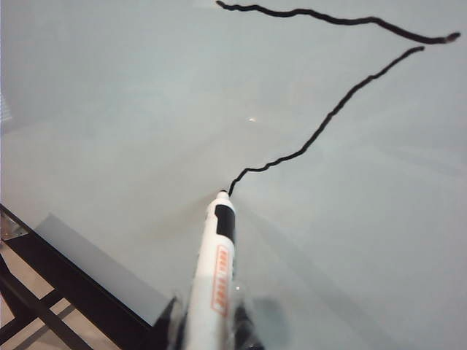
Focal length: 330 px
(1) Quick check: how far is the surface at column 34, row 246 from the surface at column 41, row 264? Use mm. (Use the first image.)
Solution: 39 mm
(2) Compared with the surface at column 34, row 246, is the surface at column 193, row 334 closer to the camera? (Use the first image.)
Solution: yes
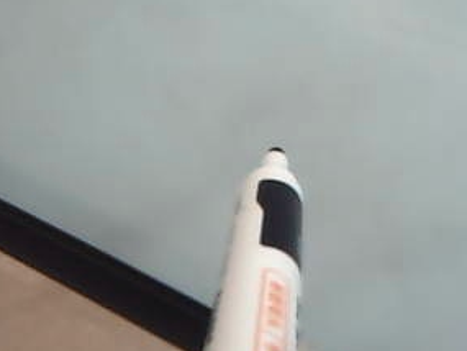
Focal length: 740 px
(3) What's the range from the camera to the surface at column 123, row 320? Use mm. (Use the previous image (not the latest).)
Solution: 392 mm
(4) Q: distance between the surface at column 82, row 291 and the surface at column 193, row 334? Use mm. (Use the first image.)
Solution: 404 mm
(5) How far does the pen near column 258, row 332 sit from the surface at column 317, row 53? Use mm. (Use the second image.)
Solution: 280 mm
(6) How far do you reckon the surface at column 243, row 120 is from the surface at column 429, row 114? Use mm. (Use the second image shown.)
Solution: 110 mm
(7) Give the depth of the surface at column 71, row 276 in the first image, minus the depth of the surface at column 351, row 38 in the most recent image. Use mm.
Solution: 79 mm
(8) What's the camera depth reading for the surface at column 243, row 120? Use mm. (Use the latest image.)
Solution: 416 mm
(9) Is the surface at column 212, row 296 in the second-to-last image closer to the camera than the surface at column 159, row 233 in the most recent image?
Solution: yes
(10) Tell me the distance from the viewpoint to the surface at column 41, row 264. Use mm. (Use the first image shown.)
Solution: 452 mm
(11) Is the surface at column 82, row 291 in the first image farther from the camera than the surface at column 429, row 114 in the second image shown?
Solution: yes
